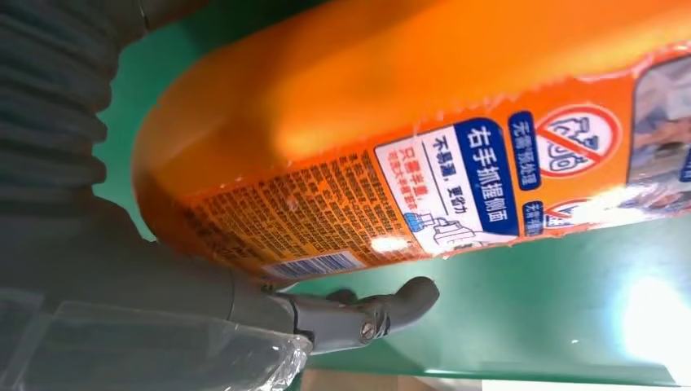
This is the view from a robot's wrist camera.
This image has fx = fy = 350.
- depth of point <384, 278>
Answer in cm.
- Approximately 29.6 cm.
